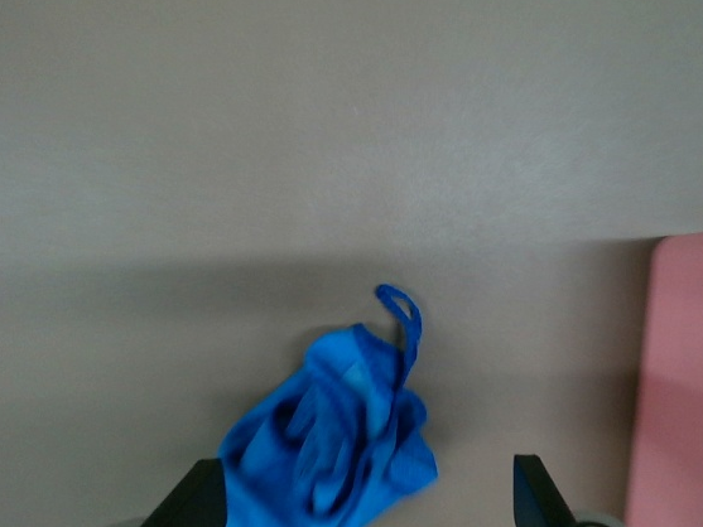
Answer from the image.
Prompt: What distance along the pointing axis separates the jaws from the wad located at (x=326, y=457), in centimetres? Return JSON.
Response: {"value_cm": 7.0}

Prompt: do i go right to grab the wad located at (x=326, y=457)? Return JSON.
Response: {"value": false}

